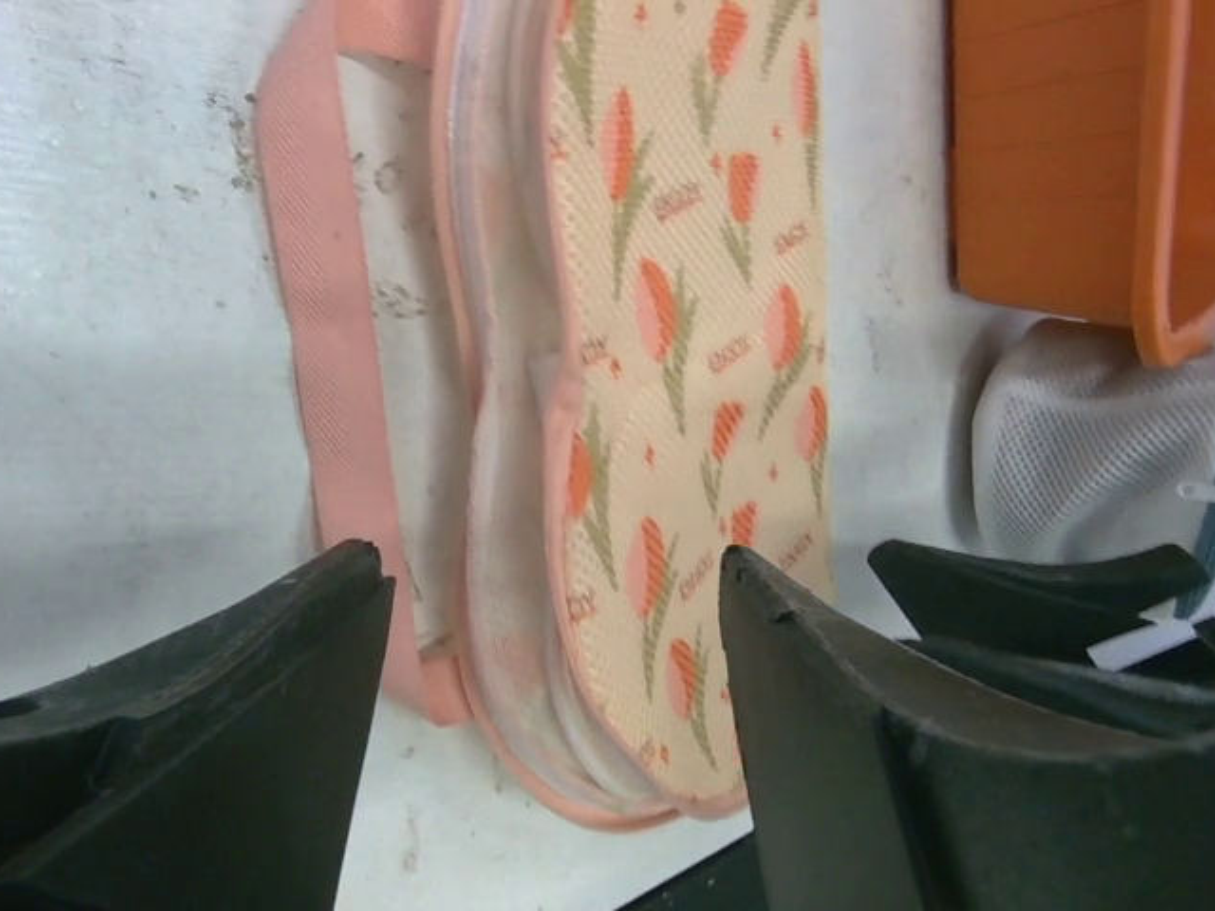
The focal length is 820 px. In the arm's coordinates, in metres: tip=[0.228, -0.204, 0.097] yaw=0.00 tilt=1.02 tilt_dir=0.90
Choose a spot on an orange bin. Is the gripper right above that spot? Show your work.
Orange bin: at (1121, 95)
Where the gripper would land: (325, 496)
Offset right in the image ≈ 0.322 m
Offset up in the image ≈ 0.144 m
Image right, in the arm's axes = (cos(yaw), sin(yaw)) = (cos(0.00), sin(0.00)) = (1.000, 0.000)
Image up, in the arm's axes = (-sin(yaw), cos(yaw)) = (0.000, 1.000)
Move = offset right × image right + offset up × image up = 0.322 × (1.000, 0.000) + 0.144 × (0.000, 1.000) = (0.322, 0.144) m
Goal = tip + move = (0.228, -0.204) + (0.322, 0.144) = (0.550, -0.060) m
Distance to move = √(0.322² + 0.144²) = 0.353 m
Lined up (within 0.02 m)? 0.353 ≥ 0.02, so no
